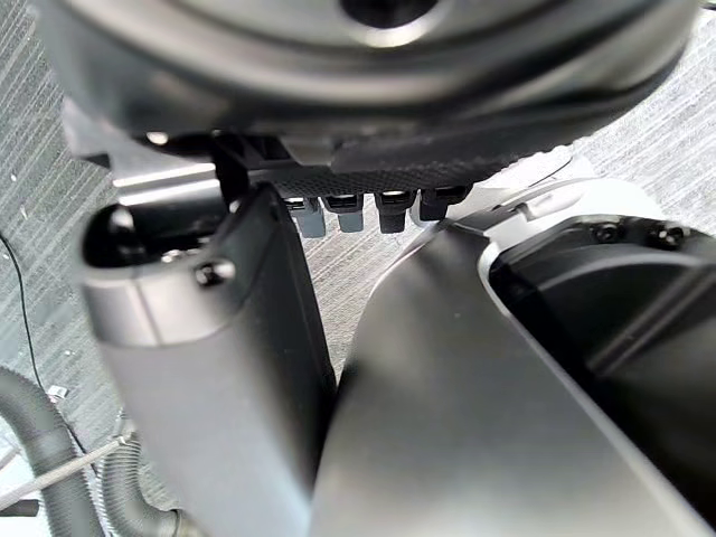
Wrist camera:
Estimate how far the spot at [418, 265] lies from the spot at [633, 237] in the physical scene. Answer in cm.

6.6 centimeters.

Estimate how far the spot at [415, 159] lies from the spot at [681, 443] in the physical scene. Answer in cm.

7.1 centimeters.

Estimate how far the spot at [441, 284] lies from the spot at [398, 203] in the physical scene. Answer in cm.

4.6 centimeters.

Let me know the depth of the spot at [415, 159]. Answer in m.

0.060 meters.

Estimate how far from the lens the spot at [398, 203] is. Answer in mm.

123 millimeters.

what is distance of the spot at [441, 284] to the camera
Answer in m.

0.087 meters.

